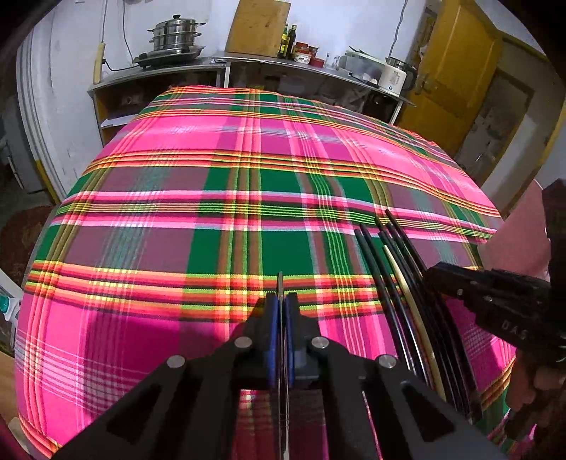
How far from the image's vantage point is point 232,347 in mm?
76

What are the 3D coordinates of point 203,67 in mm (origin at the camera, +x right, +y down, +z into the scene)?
(-338, -782, 691)

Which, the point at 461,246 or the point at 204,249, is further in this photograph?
the point at 461,246

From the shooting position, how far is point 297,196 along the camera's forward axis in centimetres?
18.2

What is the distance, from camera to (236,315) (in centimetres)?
11.6

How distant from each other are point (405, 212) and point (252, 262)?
172 millimetres

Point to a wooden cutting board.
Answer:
[258,26]

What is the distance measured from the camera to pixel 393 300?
140 mm

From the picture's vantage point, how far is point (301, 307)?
0.13m

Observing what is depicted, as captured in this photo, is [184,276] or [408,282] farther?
[408,282]

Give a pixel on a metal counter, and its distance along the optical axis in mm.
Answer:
[283,65], 760 mm

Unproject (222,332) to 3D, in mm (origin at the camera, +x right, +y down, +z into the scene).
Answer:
(-31, 48, 108)

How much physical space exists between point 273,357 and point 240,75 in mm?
1394

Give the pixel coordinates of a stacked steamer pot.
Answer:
[175, 33]

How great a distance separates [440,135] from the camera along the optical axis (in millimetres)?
1221

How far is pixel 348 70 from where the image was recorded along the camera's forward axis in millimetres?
1038

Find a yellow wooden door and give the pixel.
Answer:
[456,70]

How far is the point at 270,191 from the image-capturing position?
0.18 m

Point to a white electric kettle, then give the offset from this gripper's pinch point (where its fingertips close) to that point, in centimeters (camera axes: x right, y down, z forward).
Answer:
[394,77], offset (63.8, -95.3, 68.7)

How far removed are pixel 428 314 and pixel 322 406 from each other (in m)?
0.11

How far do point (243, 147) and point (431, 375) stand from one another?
0.893 feet

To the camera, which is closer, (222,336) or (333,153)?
(222,336)
